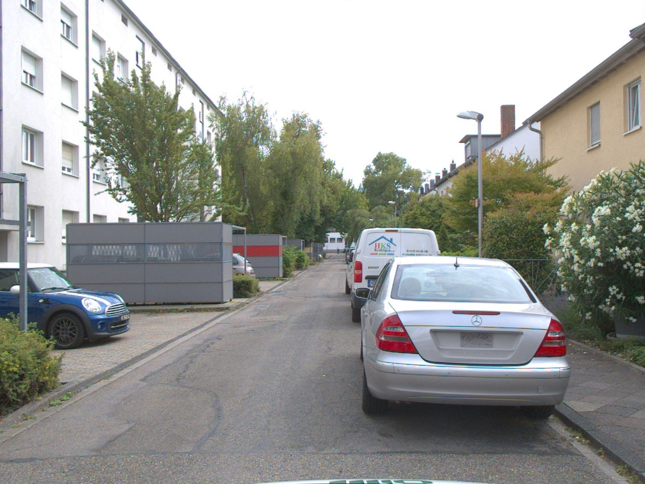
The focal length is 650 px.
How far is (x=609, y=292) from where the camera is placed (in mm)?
9513

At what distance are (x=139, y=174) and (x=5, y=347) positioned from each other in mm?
15317

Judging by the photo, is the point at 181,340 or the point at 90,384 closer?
the point at 90,384

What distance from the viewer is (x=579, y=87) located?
18.7 m

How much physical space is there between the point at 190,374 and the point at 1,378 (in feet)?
8.70

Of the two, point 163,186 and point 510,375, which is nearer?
point 510,375

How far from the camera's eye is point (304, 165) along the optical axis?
48.3m

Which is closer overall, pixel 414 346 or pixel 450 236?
pixel 414 346

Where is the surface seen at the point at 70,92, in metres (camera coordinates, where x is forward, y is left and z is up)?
(29.32, 11.17, 6.31)

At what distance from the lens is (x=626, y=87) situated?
16564 millimetres

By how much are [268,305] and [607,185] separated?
1177 centimetres

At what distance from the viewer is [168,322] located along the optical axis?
15444 millimetres

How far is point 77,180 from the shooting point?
96.4 ft

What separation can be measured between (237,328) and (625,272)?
766 centimetres

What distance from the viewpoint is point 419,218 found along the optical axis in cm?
3482

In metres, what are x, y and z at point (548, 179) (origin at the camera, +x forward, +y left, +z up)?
(19.01, -6.69, 1.76)

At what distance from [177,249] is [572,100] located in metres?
13.0

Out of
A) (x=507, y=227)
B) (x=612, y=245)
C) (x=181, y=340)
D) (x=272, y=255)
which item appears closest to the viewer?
(x=612, y=245)

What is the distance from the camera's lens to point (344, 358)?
365 inches

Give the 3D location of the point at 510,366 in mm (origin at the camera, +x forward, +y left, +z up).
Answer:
(5152, -1506, -951)

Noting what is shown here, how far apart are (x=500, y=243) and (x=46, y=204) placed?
61.2 ft

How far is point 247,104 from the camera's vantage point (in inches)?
1920

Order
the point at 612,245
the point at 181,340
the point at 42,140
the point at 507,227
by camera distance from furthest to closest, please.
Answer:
1. the point at 42,140
2. the point at 507,227
3. the point at 181,340
4. the point at 612,245
